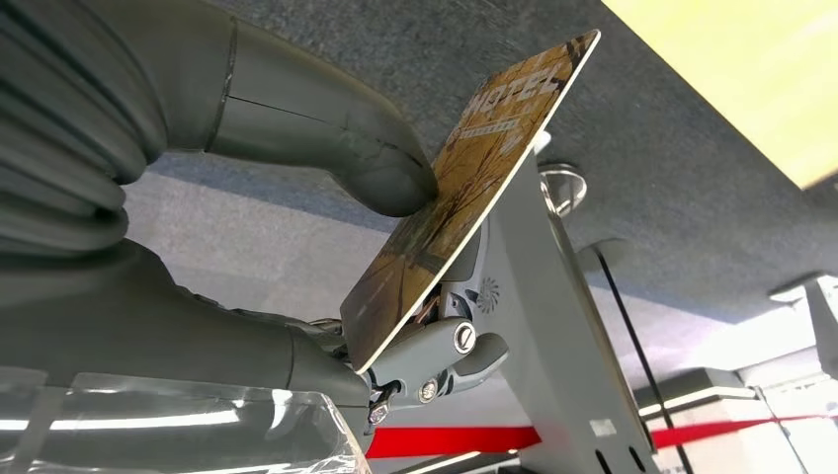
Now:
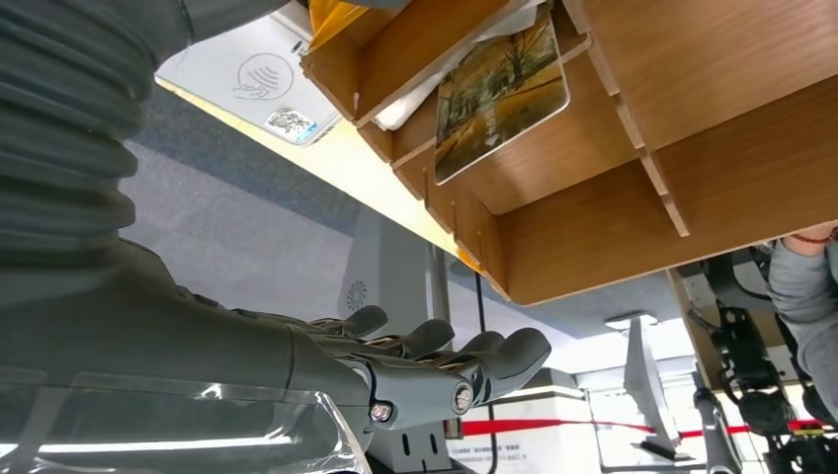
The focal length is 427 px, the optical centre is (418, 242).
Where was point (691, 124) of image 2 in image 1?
out of view
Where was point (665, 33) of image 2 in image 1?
out of view
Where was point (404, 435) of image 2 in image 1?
[597, 451]
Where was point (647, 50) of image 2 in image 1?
out of view
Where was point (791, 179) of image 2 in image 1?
out of view
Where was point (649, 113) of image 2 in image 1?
out of view
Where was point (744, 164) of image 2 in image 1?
out of view
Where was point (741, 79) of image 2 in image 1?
out of view
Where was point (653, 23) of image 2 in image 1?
out of view
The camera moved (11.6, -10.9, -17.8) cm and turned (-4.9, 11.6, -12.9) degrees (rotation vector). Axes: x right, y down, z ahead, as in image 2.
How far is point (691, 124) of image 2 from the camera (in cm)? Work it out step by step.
Same point in image 1: out of view, so can't triangulate
Depth ≈ 20.7 cm
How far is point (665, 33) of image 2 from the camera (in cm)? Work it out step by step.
Same point in image 1: out of view, so can't triangulate
Depth ≈ 18.1 cm
